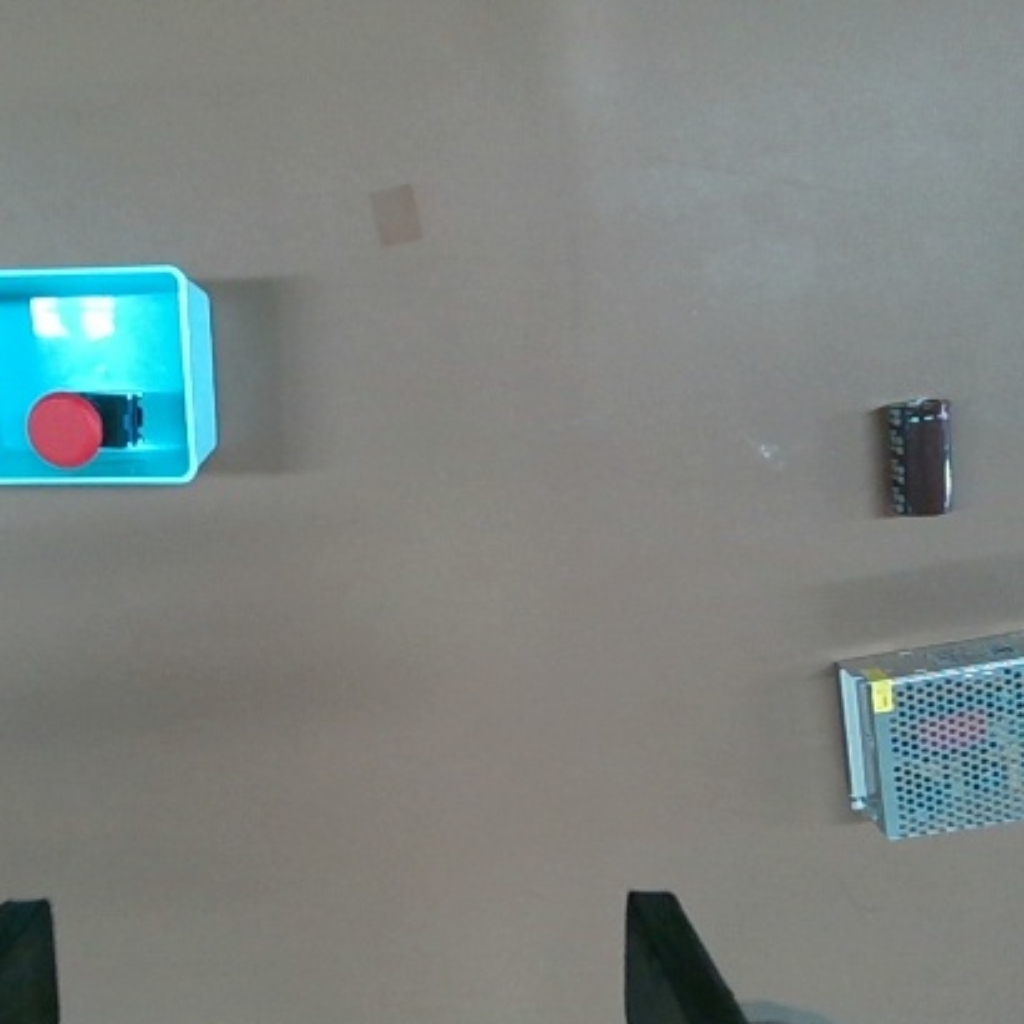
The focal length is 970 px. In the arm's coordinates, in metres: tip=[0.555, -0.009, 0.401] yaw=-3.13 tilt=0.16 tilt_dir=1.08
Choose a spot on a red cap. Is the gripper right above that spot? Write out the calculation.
Red cap: at (63, 423)
Where the gripper would land: (441, 501)
Gap right in the image ≈ -0.188 m
Gap up in the image ≈ 0.056 m
Image right, in the arm's axes = (cos(yaw), sin(yaw)) = (cos(-3.13), sin(-3.13)) = (-1.000, -0.012)
Image up, in the arm's axes = (-sin(yaw), cos(yaw)) = (0.012, -1.000)
Move = gap right × image right + gap up × image up = -0.188 × (-1.000, -0.012) + 0.056 × (0.012, -1.000) = (0.189, -0.054) m
Target = tip + move = (0.555, -0.009) + (0.189, -0.054) = (0.744, -0.063) m
Distance to move = √(0.189² + (-0.054)²) = 0.197 m
Lined up (within 0.02 m)? 0.197 ≥ 0.02, so no
